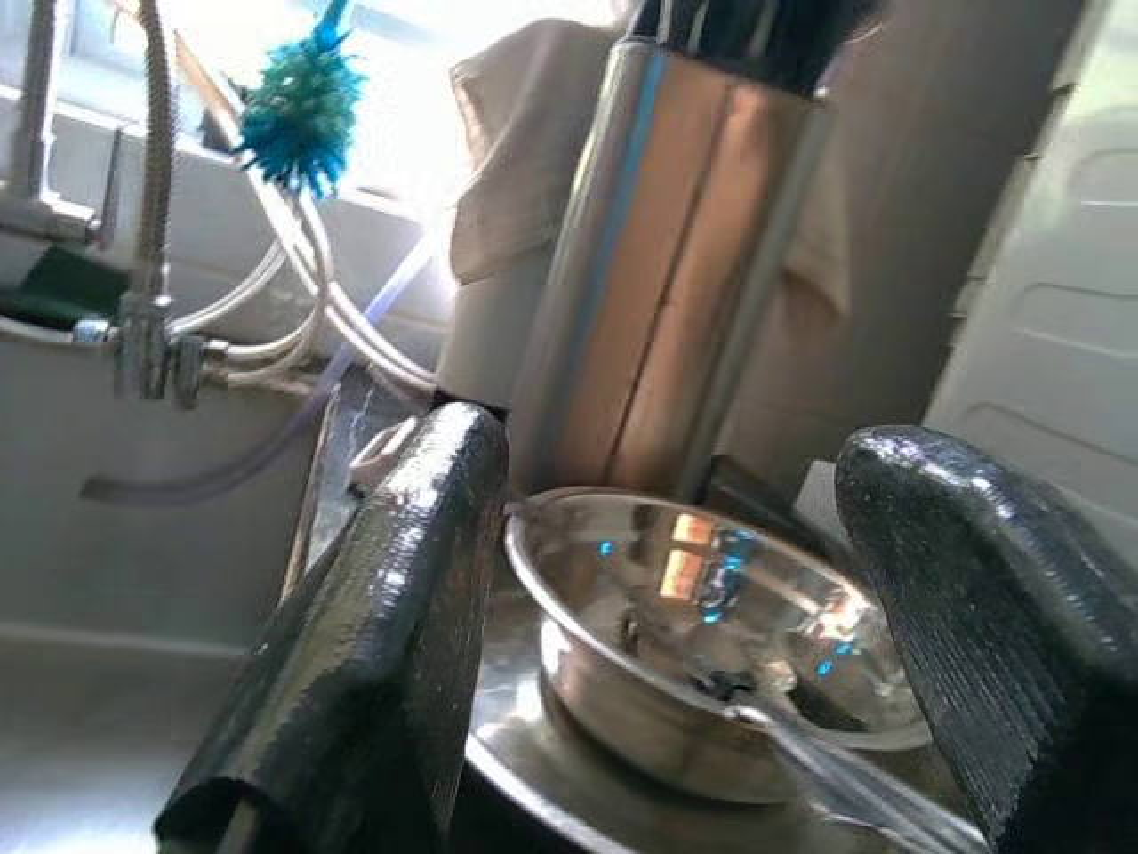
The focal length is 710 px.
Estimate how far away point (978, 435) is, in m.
0.473
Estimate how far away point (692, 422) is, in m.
0.360
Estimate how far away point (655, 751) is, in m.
0.209
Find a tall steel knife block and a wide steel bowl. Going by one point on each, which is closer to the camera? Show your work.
Tall steel knife block: pixel (701, 155), depth ≈ 32.6 cm
Wide steel bowl: pixel (681, 609), depth ≈ 28.3 cm
Compare the depths: 28.3 < 32.6
Closer: wide steel bowl
